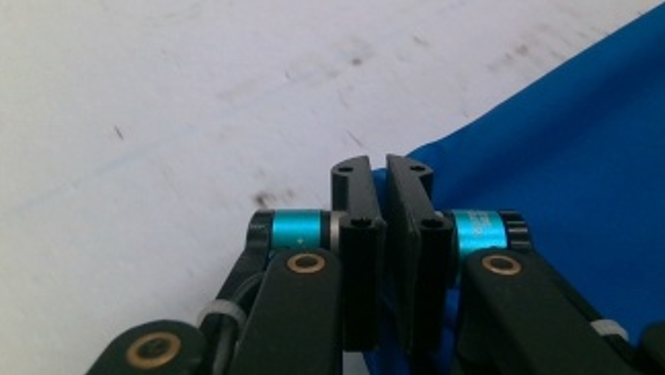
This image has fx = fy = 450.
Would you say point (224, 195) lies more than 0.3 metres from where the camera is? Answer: no
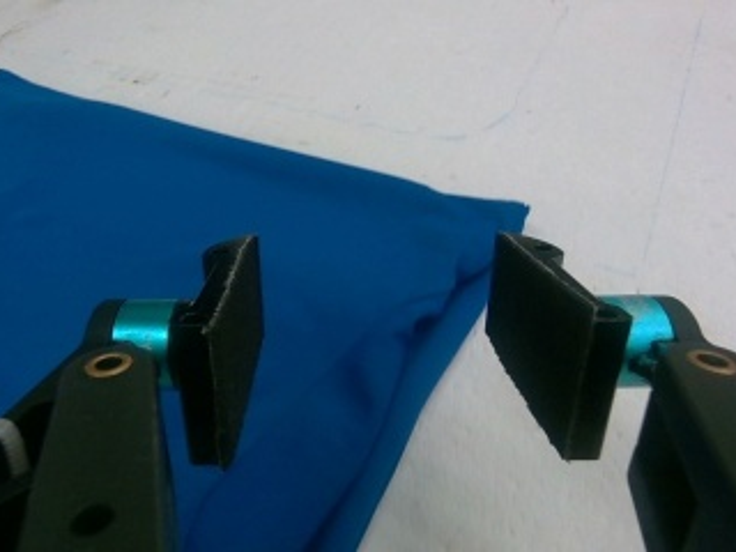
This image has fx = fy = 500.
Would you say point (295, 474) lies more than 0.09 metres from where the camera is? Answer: yes
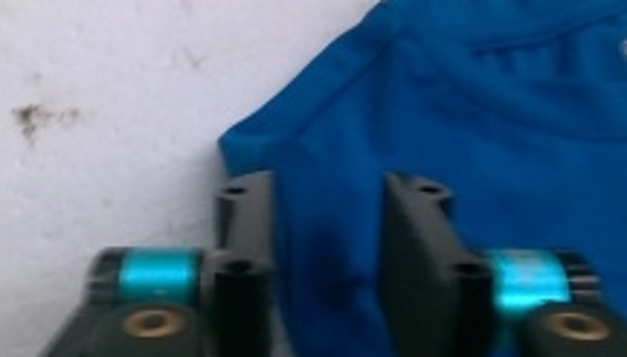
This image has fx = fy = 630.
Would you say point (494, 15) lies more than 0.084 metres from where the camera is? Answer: yes
